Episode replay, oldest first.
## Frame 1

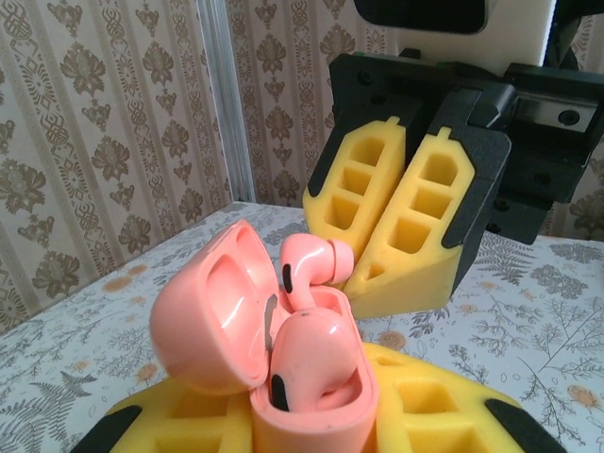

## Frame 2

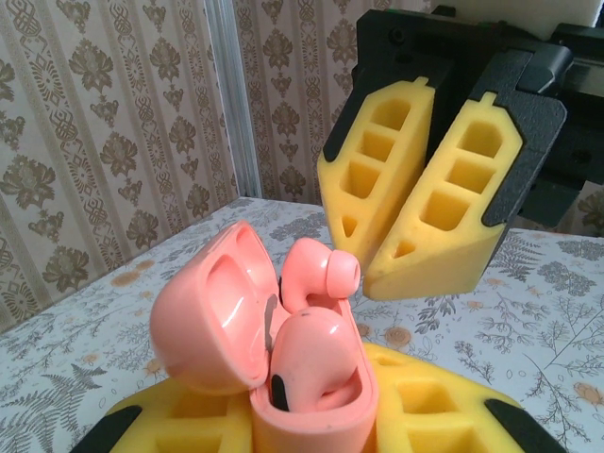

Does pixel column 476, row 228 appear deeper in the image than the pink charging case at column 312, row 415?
yes
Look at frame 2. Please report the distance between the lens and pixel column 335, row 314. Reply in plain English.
6.7 centimetres from the camera.
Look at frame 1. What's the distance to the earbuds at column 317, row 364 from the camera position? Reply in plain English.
5.9 centimetres.
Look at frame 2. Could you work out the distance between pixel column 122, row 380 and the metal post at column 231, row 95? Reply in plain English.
The distance is about 60.6 centimetres.
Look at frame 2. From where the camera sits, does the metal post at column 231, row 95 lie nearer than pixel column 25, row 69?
no
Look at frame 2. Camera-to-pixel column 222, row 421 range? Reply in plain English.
5.9 centimetres, roughly.
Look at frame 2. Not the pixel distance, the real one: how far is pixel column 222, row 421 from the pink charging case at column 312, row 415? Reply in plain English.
roughly 1.5 centimetres
